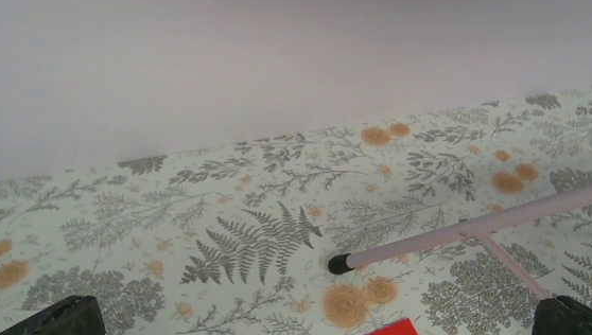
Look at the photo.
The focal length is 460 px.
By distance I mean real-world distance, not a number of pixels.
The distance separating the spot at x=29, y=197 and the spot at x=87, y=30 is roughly 8 in.
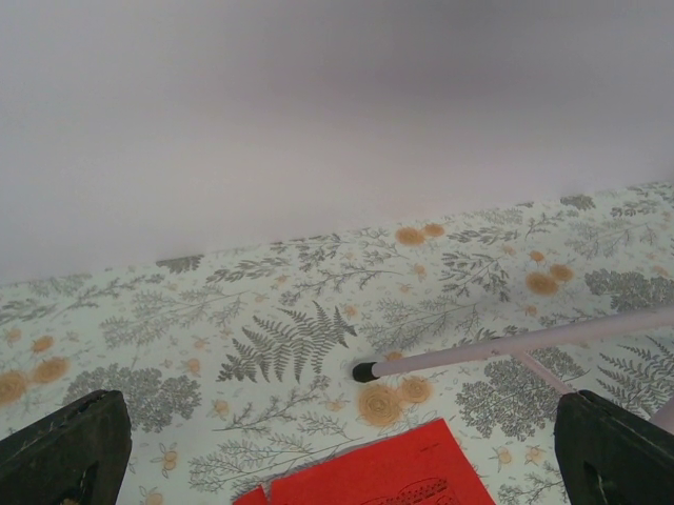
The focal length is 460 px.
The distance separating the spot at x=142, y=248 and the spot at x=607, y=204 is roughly 27 in.
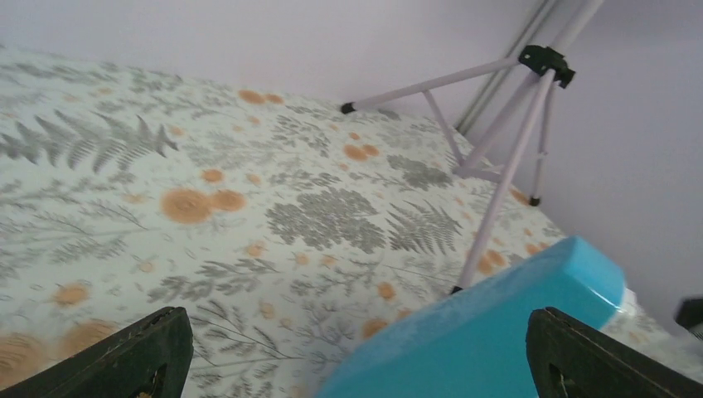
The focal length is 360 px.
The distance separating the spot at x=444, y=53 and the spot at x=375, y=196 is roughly 15 in.
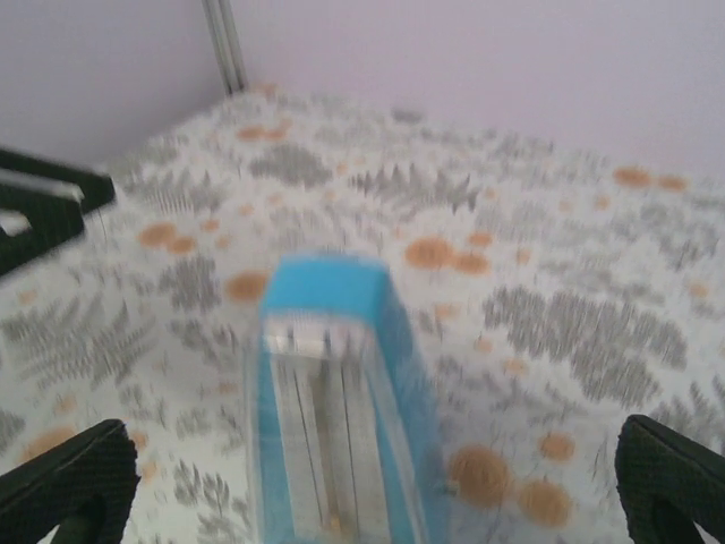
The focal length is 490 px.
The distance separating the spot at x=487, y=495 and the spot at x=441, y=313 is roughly 6 in.
